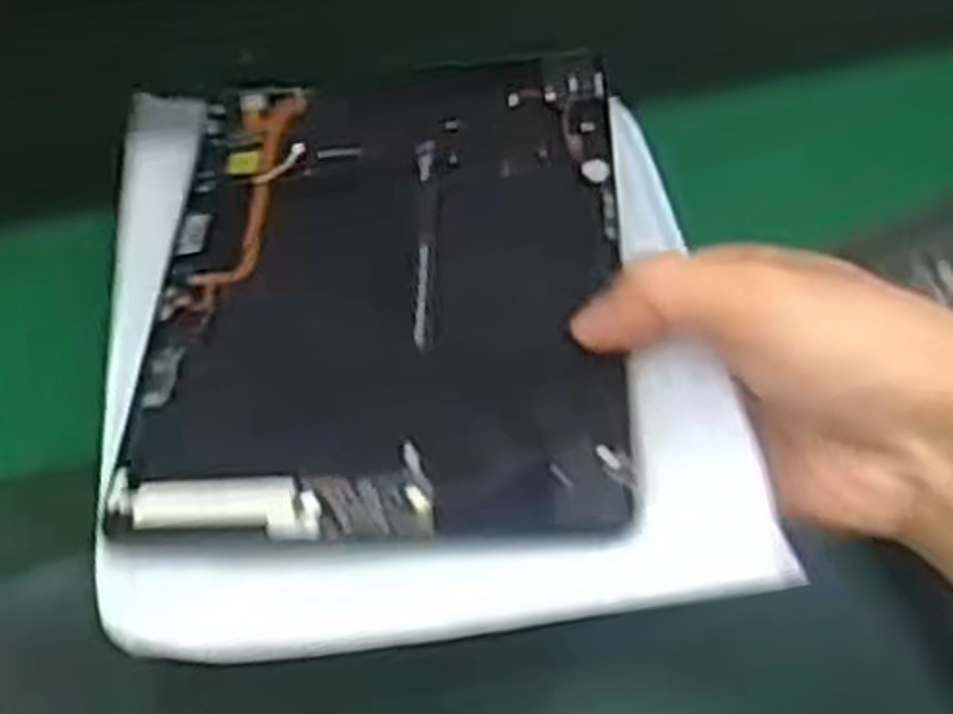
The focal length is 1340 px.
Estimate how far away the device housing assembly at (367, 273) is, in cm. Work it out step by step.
Opposite edges: (117, 447), (633, 447)
Real span ≈ 17.5 cm
Span in pixels = 633 − 117 = 516 px
Distance from the camera = focal length × real span ÷ span in pixels = 1340 × 17.5 ÷ 516 = 45.4 cm
